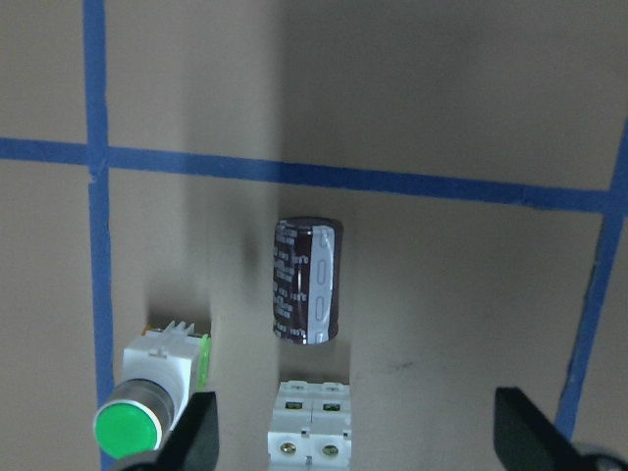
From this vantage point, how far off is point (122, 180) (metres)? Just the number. 0.215
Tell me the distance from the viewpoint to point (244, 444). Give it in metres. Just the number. 0.244
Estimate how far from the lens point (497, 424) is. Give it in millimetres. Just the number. 144
